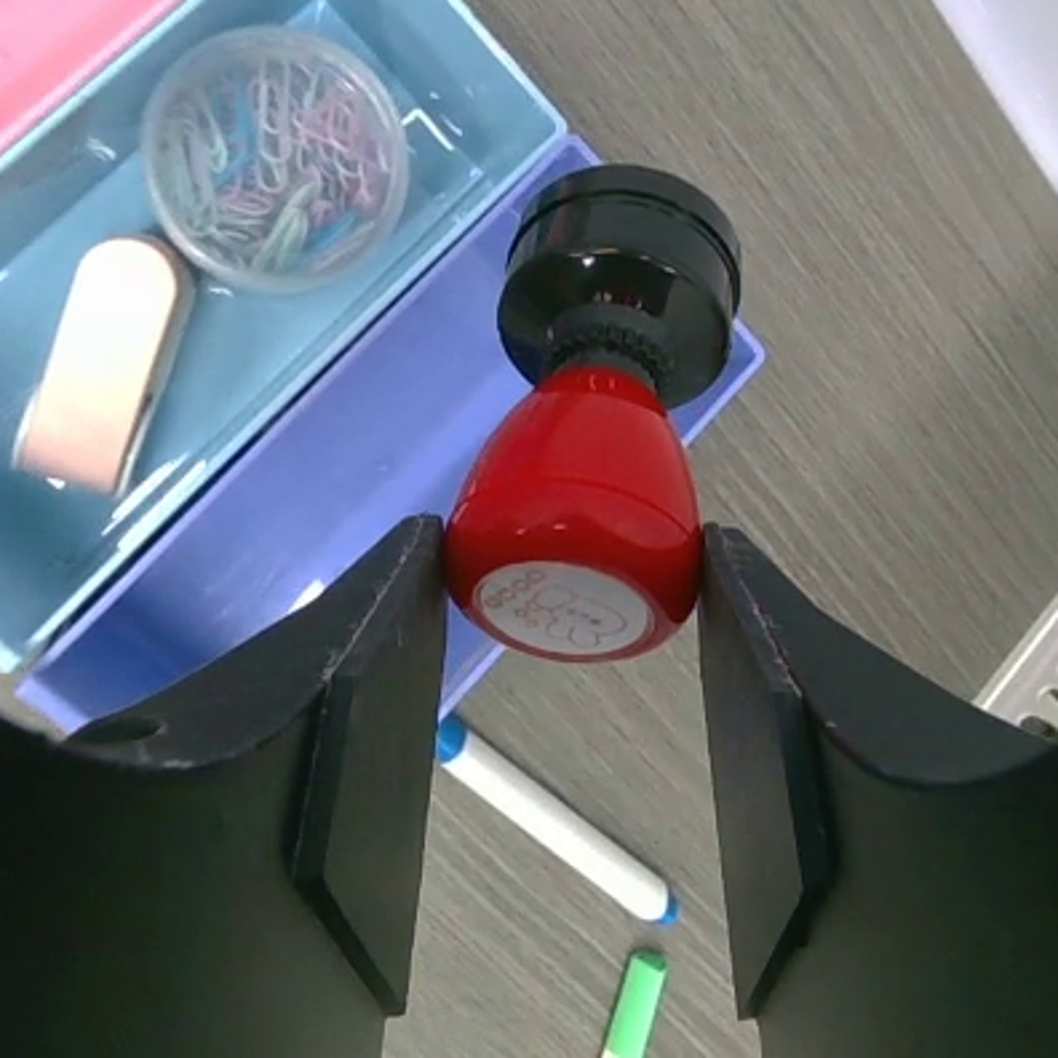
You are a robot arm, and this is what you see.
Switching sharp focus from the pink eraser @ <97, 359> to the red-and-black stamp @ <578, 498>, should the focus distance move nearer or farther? Nearer.
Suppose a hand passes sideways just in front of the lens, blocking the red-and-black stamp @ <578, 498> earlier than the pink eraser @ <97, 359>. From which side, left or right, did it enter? Right.
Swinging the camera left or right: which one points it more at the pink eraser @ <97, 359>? Left.
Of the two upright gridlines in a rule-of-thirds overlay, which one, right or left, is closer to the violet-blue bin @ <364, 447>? Left.
